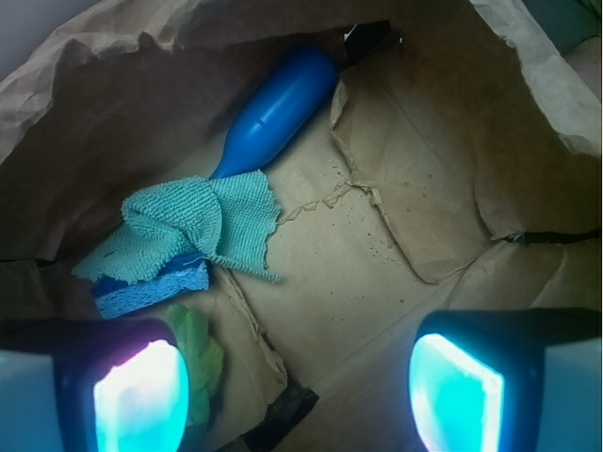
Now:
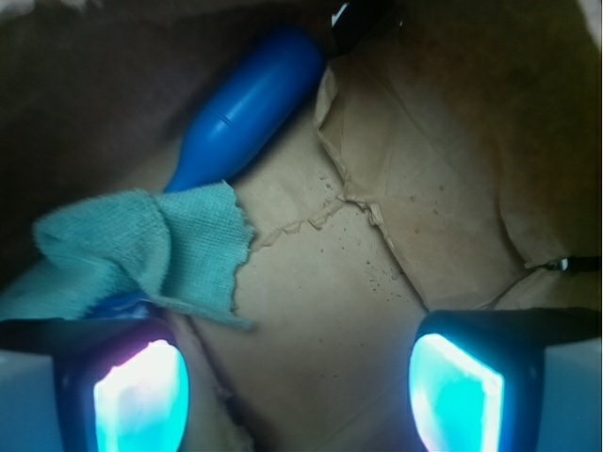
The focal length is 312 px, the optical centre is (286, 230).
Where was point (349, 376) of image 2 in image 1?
[352, 319]
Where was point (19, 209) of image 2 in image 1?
[96, 190]
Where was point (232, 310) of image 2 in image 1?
[264, 268]
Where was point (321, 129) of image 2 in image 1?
[334, 129]
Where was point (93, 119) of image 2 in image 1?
[158, 120]
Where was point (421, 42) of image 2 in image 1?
[416, 58]
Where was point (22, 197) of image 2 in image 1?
[99, 180]
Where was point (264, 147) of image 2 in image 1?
[288, 141]
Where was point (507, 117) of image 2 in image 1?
[481, 121]
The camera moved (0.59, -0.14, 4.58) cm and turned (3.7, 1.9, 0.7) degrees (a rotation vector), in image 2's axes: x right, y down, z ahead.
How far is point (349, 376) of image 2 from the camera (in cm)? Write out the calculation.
In image 1: (352, 319)
Lens distortion: small
Corrected for the turn = (352, 319) rotated by (-3.7, -1.9, -0.7) degrees = (344, 340)
Shift in y = 340 - 376 = -36 px
Pixels from centre = 340 - 230 = 110 px
Depth = (focal length × move down - pixels from centre × move ahead) / shift = (312 × (-0.14) - 110 × 4.58) / (-36) = (-43.68 - 503.8) / (-36) = -547.48 / (-36) = 15.2 cm
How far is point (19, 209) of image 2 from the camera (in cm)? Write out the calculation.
In image 1: (96, 190)
Lens distortion: too large to triangulate
Depth ≈ 14.7 cm
